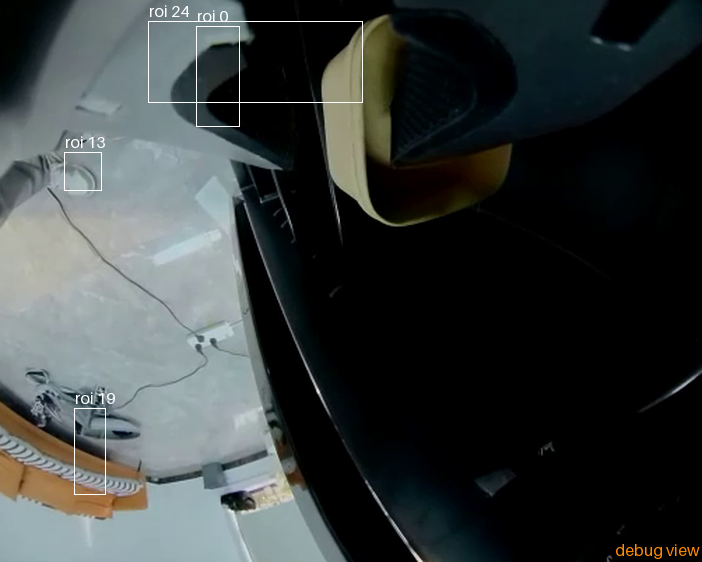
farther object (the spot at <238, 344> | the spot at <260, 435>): The spot at <260, 435>.
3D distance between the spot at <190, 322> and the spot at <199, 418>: 978mm.
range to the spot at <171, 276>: 643mm.
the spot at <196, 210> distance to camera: 586mm.
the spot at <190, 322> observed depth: 779mm.
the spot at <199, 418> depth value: 1160mm.
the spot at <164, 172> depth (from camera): 469mm.
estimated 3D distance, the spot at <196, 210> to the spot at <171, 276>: 278mm.
